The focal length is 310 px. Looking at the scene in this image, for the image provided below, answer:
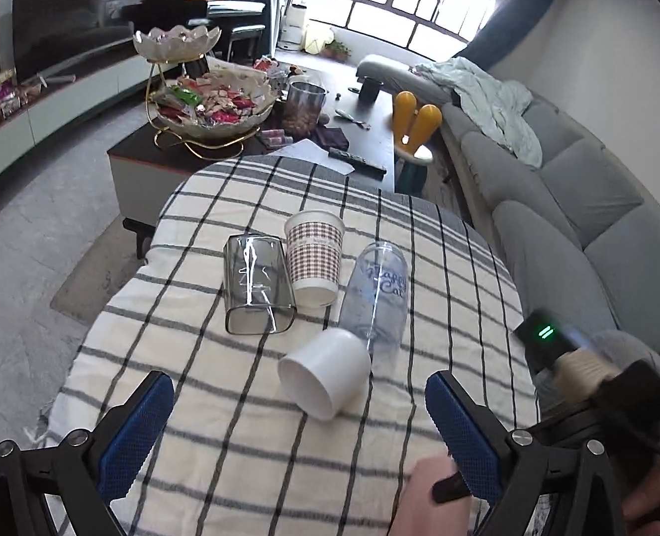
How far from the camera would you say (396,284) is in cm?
31.9

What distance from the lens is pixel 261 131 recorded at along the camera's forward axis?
0.73 metres

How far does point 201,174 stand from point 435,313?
1.346 feet

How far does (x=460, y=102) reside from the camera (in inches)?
72.52

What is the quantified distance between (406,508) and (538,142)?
2270mm

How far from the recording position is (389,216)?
1.652 feet

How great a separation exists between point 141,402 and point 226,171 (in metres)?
0.45

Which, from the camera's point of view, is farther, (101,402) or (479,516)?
(479,516)

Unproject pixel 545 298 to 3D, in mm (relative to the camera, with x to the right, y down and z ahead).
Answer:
(625, 74, 717)

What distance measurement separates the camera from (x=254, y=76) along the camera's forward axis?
0.69 meters

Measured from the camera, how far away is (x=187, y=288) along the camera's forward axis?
31.1 cm

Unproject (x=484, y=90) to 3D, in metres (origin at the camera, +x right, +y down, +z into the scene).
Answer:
(1.275, -1.435, 1.939)

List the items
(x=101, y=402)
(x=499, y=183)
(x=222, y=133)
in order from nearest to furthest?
1. (x=101, y=402)
2. (x=222, y=133)
3. (x=499, y=183)

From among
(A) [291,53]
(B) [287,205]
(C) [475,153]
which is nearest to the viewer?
(B) [287,205]

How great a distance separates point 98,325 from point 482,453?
338 millimetres

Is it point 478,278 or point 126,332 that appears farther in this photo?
point 478,278

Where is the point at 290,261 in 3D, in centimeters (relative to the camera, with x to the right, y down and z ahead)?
(-4.4, -0.7, 33.5)

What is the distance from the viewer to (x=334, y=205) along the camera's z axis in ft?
1.58

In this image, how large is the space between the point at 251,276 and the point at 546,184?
75.55 inches

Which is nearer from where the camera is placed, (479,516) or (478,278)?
(479,516)

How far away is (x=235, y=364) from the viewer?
277 millimetres

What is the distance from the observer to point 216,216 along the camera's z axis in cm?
39.2

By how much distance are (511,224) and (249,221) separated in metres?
0.97
